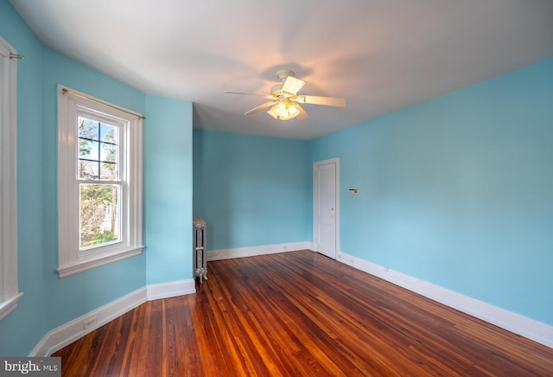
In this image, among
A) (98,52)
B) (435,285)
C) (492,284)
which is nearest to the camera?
(98,52)

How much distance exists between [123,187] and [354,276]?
3.59 meters

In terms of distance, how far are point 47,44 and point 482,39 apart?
11.7 ft

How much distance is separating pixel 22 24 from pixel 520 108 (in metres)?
4.31

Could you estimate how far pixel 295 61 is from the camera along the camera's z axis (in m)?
2.02

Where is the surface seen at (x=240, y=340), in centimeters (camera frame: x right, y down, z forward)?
(-33, 141, 202)

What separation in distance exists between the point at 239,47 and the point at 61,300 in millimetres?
2731

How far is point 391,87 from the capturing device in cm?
256

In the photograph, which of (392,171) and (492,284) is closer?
(492,284)

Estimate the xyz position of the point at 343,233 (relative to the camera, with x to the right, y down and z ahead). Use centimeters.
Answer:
(133, 88, 431)

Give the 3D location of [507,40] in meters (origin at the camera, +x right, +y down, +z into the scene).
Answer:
(1.84, -1.18, 1.73)

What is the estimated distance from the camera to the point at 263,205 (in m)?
4.88

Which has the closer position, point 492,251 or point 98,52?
point 98,52

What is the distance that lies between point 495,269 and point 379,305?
1.26 meters

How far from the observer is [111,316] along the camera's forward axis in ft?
7.61

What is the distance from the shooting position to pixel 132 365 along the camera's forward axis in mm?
1726

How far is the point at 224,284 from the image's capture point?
3232 mm

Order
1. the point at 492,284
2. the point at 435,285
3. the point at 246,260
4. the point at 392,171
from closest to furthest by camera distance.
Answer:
the point at 492,284 < the point at 435,285 < the point at 392,171 < the point at 246,260

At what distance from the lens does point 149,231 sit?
276 centimetres

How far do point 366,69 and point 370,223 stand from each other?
2507 mm

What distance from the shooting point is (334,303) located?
2.72m

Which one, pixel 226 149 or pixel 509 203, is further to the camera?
pixel 226 149

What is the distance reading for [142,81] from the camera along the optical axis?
2436 mm
